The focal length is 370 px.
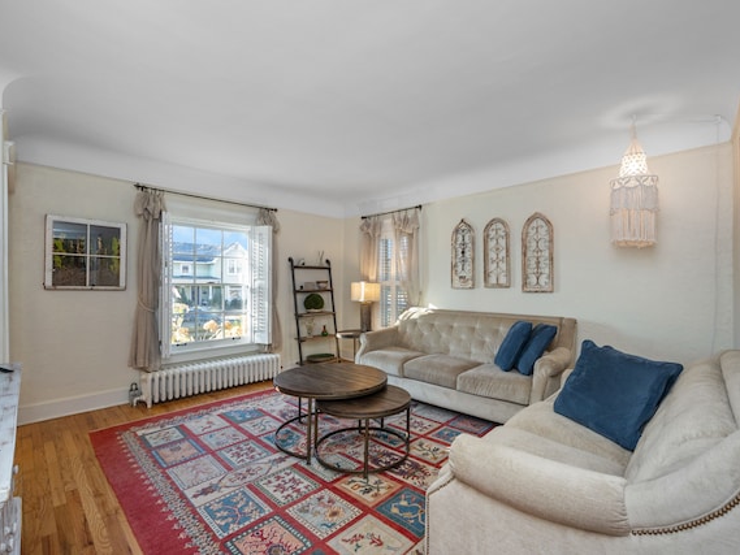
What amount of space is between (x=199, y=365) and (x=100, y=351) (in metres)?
0.91

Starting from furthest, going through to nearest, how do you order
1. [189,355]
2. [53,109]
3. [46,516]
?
[189,355]
[53,109]
[46,516]

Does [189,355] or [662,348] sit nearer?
[662,348]

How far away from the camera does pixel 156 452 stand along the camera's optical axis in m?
2.82

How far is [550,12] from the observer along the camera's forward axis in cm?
175

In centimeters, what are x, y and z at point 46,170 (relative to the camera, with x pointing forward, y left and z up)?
(355, 297, 98)

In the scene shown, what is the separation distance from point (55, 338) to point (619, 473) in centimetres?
451

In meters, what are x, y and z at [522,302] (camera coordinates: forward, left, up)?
(3.90, -1.65, -0.27)

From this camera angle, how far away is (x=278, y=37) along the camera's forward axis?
6.56 feet

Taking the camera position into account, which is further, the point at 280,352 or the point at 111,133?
the point at 280,352

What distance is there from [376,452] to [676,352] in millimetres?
2600

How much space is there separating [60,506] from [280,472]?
3.93 feet

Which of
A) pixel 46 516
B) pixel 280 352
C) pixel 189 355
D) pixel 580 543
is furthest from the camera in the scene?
pixel 280 352

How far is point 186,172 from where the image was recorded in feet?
14.2

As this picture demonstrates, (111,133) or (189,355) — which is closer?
(111,133)

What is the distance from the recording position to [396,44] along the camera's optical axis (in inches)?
79.9

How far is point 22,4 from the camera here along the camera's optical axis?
1.85 metres

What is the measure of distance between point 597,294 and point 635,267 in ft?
1.29

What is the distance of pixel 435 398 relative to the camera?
3514 millimetres

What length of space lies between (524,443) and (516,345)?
1614 millimetres

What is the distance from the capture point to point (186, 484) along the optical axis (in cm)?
239

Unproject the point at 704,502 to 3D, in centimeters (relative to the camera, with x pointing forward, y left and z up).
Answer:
(86, -81, -55)

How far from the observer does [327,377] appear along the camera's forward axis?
2974mm
